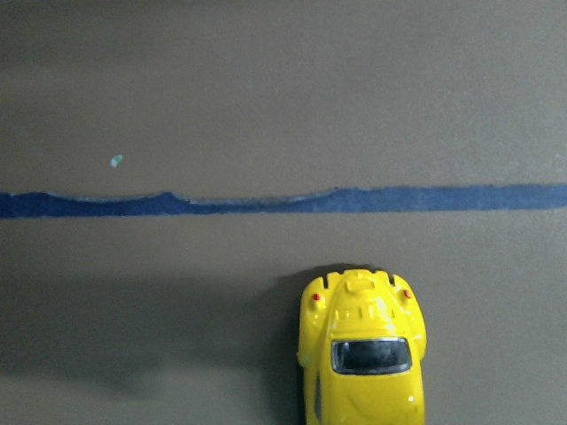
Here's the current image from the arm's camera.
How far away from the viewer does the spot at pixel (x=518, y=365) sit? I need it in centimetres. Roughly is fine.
17 centimetres
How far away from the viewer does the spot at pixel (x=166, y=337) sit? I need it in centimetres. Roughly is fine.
16 centimetres
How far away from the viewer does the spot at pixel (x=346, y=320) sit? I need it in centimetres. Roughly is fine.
13 centimetres
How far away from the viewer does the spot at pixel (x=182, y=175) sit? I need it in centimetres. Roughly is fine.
15 centimetres
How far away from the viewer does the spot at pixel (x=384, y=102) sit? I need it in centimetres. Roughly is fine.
15 centimetres
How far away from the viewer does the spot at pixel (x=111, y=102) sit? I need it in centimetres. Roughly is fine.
14 centimetres
